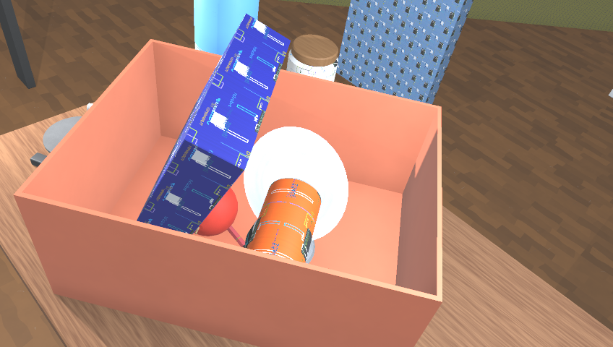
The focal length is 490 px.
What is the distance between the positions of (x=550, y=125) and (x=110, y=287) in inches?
96.56

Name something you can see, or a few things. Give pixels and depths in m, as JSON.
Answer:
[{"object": "can", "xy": [287, 220], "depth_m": 0.533}, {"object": "plate", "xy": [301, 163], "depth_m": 0.655}, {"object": "box", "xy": [218, 130], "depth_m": 0.447}]

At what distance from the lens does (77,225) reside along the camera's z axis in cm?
46.4

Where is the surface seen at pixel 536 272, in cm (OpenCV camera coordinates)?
(83.7, 36.0, 179.6)

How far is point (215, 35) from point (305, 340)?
1.340 feet

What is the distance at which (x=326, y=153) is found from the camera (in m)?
0.664

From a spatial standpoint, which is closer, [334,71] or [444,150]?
[334,71]

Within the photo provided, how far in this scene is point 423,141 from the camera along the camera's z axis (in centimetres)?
68.6

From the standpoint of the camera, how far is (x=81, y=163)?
1.804ft

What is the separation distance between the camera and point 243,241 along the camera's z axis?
646 mm

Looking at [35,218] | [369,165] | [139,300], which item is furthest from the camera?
[369,165]

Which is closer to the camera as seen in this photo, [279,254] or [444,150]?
[279,254]

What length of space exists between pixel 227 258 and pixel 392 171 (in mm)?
356

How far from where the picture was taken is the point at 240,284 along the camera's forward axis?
479mm

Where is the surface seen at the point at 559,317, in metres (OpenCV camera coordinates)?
(0.332, 0.189, 0.645)

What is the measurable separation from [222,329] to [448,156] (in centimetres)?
181.7

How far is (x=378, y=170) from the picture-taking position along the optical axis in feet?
2.424

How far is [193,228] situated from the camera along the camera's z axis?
52.8 centimetres
